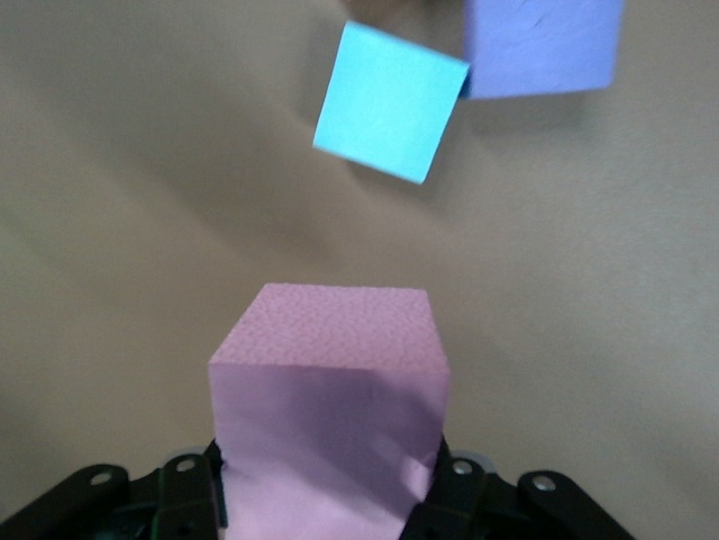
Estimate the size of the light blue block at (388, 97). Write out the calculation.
Actual size ≈ 5.9 cm
Opposite edges: (365, 163), (408, 43)
Size in the image = √((408 − 365)² + (163 − 43)²) = 127 px
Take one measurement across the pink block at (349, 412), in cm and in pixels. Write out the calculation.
Actual size ≈ 5.8 cm
Opposite edges: (214, 412), (444, 412)
Size in the image = 444 − 214 = 230 px
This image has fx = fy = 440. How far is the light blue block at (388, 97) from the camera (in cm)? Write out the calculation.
Distance from the camera = focal length × actual size ÷ size in the image = 440 × 5.9 ÷ 127 = 20.4 cm
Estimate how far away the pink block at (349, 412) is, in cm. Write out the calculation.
Distance from the camera = focal length × actual size ÷ size in the image = 440 × 5.8 ÷ 230 = 11.1 cm
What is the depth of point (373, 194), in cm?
28.7
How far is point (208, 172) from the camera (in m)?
0.30
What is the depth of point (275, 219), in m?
0.30
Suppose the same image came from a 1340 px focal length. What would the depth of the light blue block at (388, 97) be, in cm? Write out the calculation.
Distance from the camera = focal length × actual size ÷ size in the image = 1340 × 5.9 ÷ 127 = 62.3 cm
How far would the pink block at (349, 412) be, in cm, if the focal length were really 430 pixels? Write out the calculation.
Distance from the camera = focal length × actual size ÷ size in the image = 430 × 5.8 ÷ 230 = 10.8 cm
